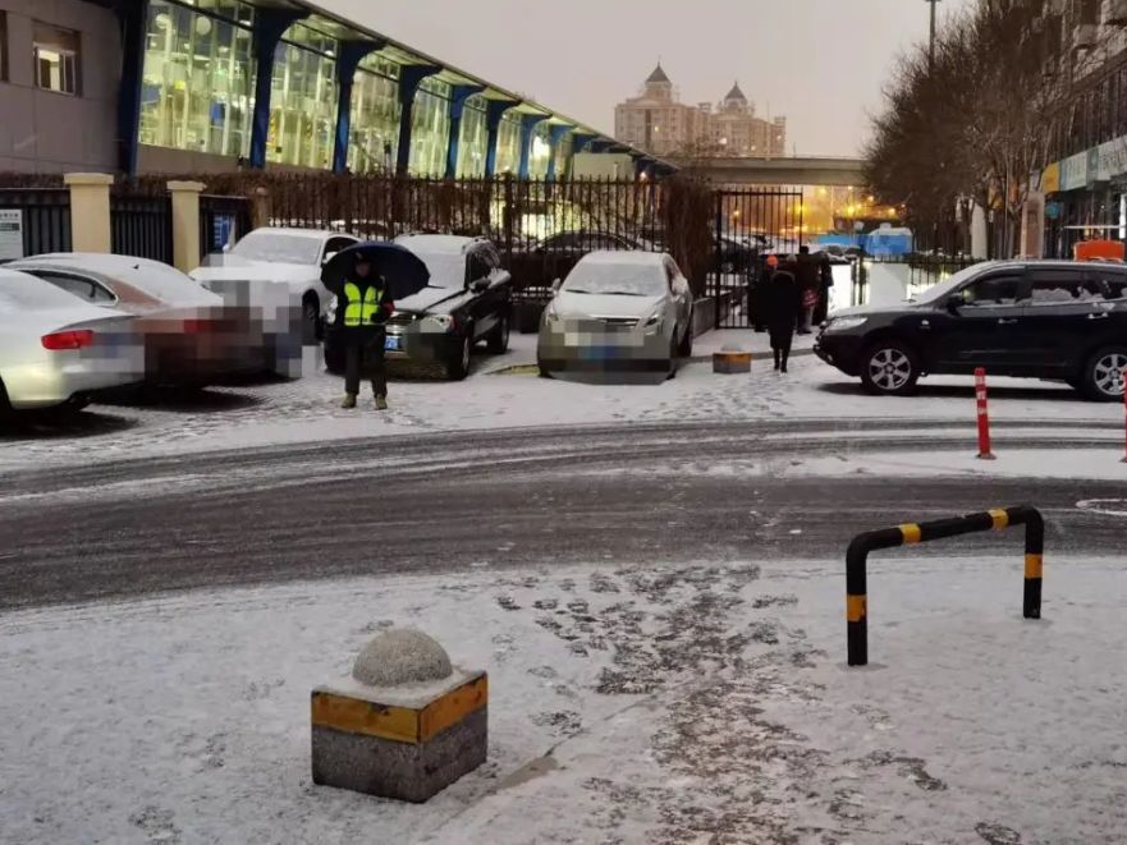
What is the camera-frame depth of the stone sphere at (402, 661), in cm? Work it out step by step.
Edge pixels: (351, 675), (453, 665)
Physical size across the view ≈ 36.4 cm
Size in pixels = √((453 − 351)² + (675 − 665)²) = 102 px
Focal length ≈ 1380 px
Distance = focal length × physical size ÷ size in pixels = 1380 × 36.4 ÷ 102 = 492.5 cm
